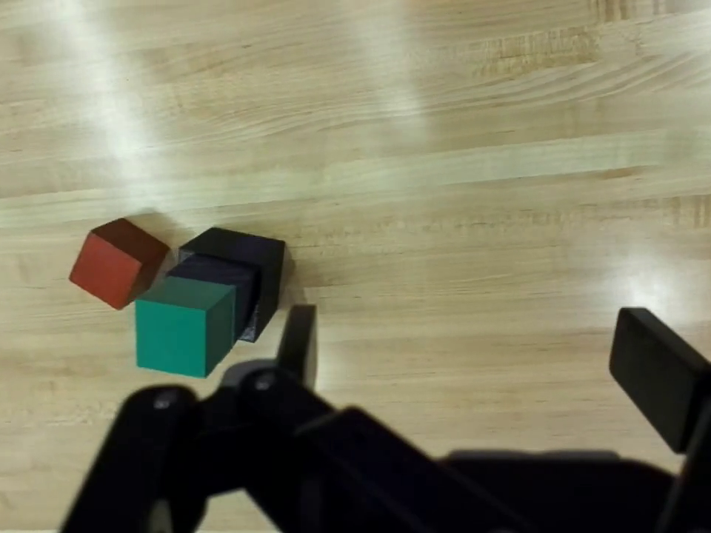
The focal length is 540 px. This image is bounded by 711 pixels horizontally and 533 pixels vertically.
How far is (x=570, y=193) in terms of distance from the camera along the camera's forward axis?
1.377ft

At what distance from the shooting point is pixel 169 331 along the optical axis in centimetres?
32.4

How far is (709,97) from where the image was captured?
0.38 meters

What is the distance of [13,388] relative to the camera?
1.848ft

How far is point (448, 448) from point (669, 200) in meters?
0.28

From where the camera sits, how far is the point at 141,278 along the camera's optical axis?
45.7 centimetres

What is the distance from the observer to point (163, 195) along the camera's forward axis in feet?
1.56

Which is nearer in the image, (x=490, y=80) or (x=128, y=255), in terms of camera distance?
(x=490, y=80)

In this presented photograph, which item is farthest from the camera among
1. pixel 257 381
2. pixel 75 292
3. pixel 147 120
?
pixel 75 292

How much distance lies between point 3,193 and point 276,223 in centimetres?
25.3

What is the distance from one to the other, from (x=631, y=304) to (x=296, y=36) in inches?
13.41

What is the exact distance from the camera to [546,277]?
0.44m

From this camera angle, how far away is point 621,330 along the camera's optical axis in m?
0.15

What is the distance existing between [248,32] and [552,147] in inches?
9.80

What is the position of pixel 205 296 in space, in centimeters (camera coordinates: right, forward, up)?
(-9.3, 33.9, -1.9)

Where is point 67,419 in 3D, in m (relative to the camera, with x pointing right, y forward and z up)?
(-0.296, 0.565, -0.157)

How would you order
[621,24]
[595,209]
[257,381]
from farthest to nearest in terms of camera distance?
[595,209] > [621,24] > [257,381]

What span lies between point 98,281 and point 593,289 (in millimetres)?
405

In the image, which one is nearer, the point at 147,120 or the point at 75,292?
the point at 147,120

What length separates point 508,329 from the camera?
0.46 m

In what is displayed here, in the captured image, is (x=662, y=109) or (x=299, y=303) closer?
(x=662, y=109)

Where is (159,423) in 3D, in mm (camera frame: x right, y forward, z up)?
(-35, 99, -28)

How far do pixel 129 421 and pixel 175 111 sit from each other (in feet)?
1.30
